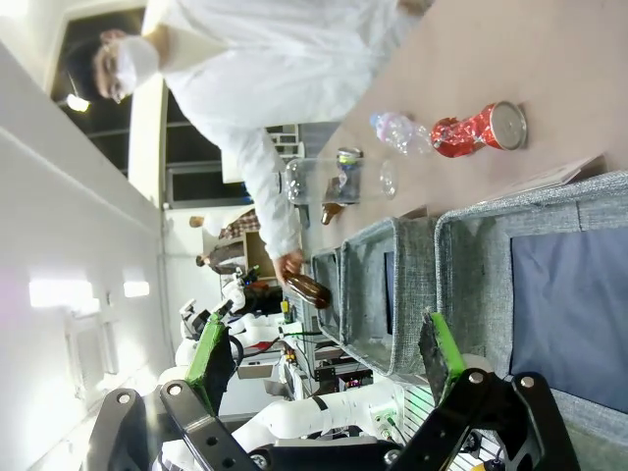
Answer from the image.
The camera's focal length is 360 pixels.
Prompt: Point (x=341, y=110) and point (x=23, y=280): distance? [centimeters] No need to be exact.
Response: 217 centimeters

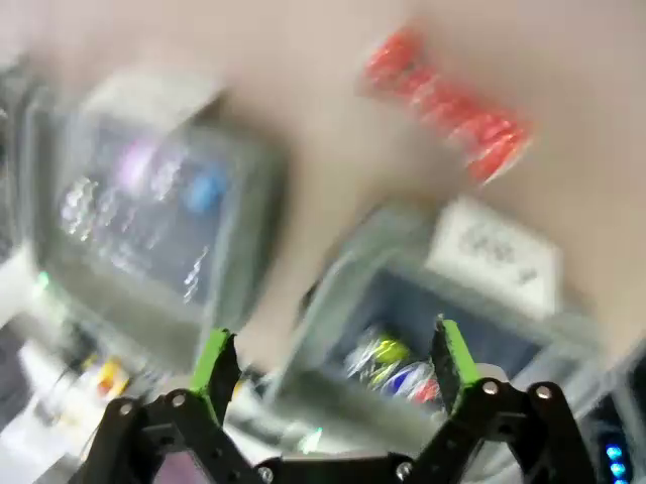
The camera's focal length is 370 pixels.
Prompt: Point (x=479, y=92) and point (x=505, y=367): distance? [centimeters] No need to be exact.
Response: 28 centimeters

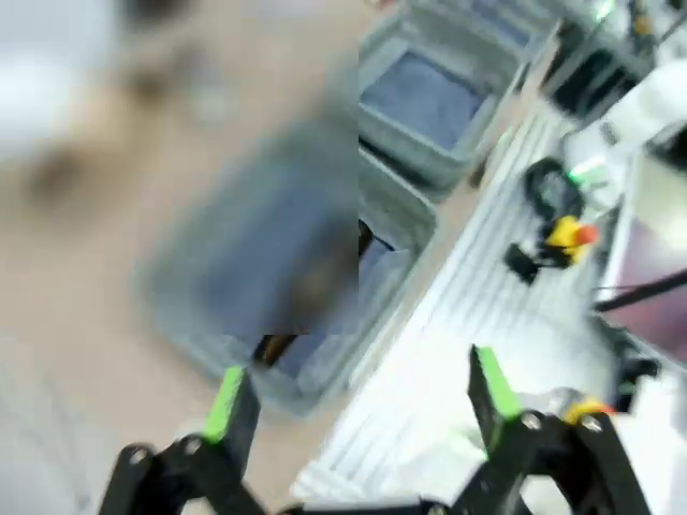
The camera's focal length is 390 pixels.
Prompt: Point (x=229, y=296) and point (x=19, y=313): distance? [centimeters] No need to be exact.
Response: 28 centimeters

